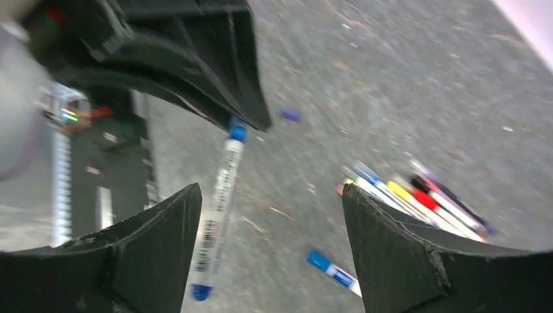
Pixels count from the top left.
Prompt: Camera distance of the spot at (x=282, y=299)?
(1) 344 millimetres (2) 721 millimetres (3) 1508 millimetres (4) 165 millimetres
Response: 1

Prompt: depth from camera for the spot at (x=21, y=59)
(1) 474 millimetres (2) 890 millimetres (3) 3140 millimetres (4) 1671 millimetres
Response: 1

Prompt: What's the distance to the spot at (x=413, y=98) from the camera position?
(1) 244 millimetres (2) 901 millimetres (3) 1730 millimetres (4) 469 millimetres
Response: 4

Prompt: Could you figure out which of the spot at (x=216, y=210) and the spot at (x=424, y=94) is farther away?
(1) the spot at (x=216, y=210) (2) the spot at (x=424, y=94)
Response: 2

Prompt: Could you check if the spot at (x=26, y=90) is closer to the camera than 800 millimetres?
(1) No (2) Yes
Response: 2

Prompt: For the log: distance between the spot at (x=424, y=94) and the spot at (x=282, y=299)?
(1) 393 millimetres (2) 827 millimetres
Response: 1

